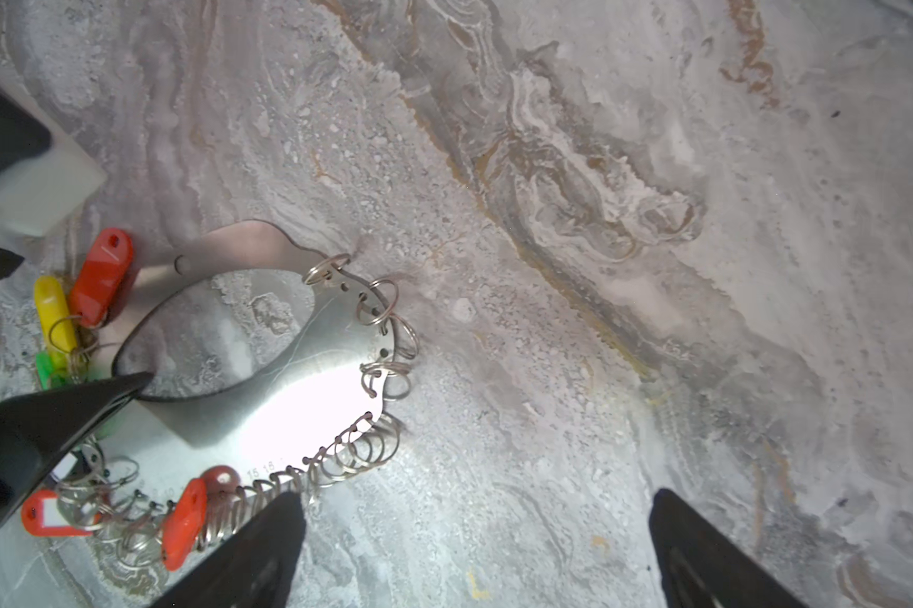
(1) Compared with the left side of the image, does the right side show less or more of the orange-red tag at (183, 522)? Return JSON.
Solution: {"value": "less"}
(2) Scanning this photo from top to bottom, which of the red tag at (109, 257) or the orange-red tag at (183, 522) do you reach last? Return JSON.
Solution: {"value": "the orange-red tag"}
